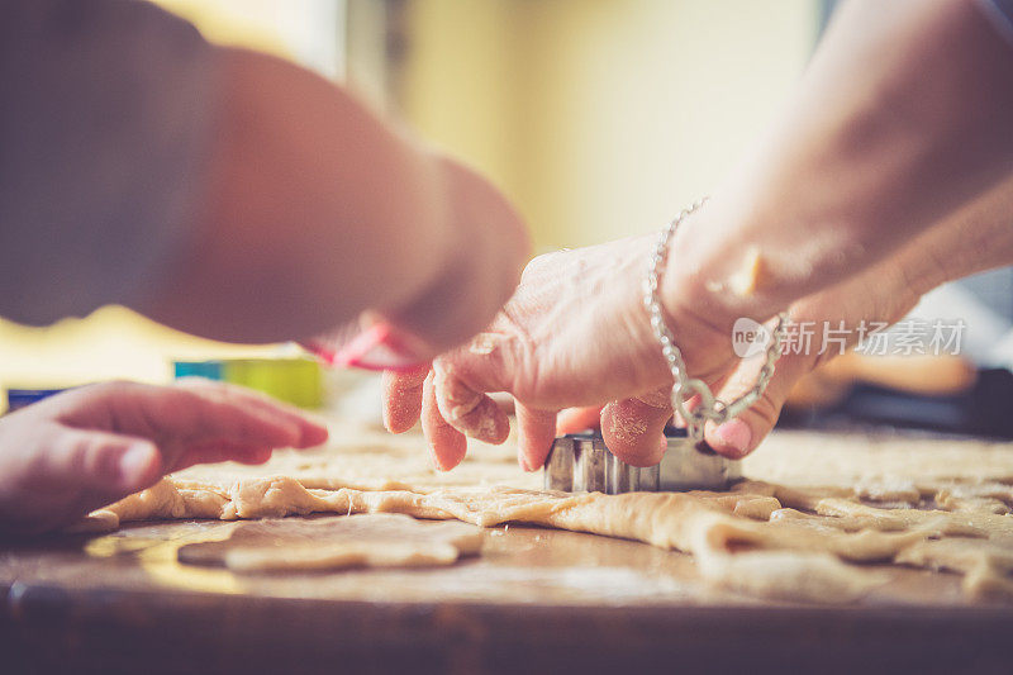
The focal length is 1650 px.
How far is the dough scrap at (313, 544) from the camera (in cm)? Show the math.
Opposite edges: (178, 549), (485, 538)
Actual size ≈ 9.5 cm
Apparent size = sqrt((485 - 178)^2 + (549 - 538)^2) = 307 px
Depth = focal length * actual size / apparent size = 1650 * 9.5 / 307 = 51.1 cm
